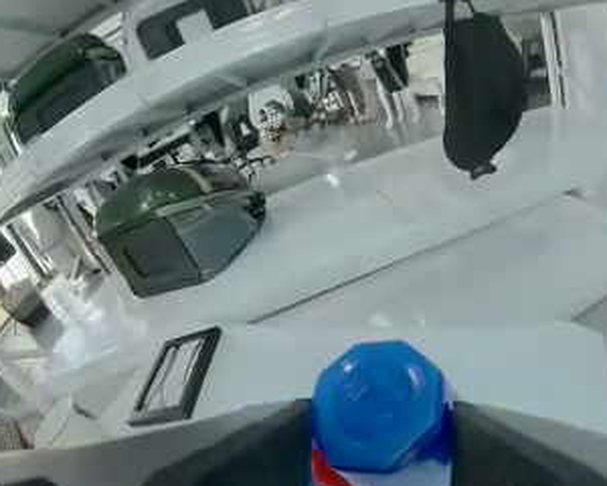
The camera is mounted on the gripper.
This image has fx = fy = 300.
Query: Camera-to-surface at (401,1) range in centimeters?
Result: 35.5 cm
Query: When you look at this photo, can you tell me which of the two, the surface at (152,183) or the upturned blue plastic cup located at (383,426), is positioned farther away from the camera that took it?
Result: The surface at (152,183)
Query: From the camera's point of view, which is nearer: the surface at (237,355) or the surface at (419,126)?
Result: The surface at (237,355)
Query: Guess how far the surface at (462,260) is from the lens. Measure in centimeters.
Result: 102.7 cm
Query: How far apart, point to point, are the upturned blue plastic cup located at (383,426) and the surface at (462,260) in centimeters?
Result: 108.9 cm
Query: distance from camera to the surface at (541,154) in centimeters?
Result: 58.7 cm
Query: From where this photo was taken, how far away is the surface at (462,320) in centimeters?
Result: 80.7 cm
